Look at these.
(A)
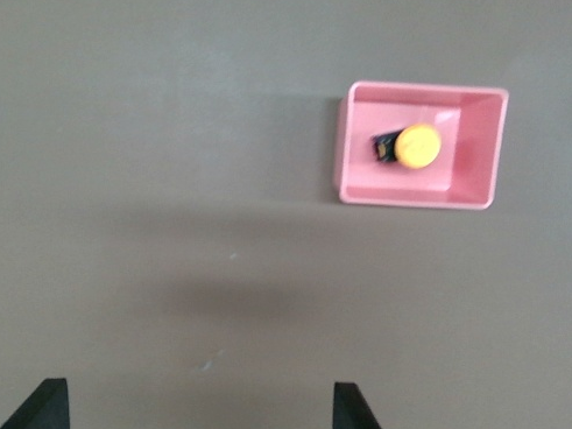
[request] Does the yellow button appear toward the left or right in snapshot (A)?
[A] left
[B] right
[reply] B
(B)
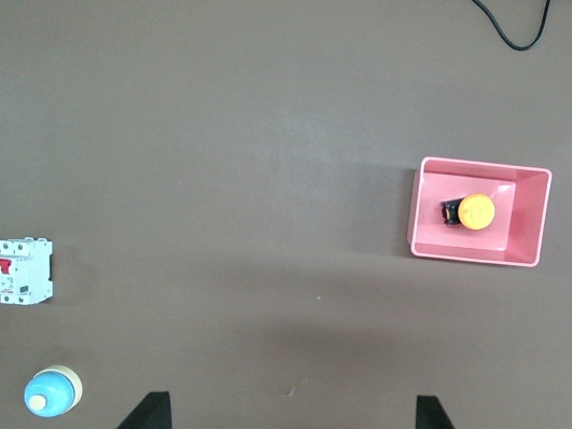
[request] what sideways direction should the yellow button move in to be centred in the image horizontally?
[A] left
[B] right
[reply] A
